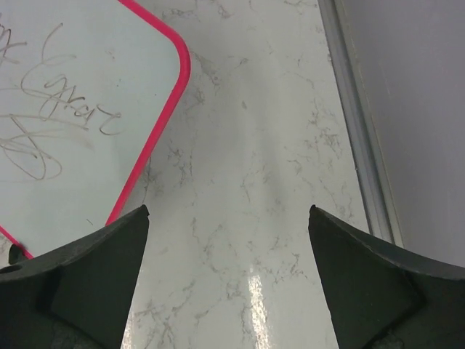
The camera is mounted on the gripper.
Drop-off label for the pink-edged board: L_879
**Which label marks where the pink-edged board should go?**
L_879

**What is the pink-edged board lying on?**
It is lying on a pale, marble-patterned surface.

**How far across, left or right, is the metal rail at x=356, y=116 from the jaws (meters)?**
right by 0.161

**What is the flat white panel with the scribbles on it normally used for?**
Writing

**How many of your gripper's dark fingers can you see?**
You can see two dark gripper fingers.

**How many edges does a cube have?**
Twelve edges

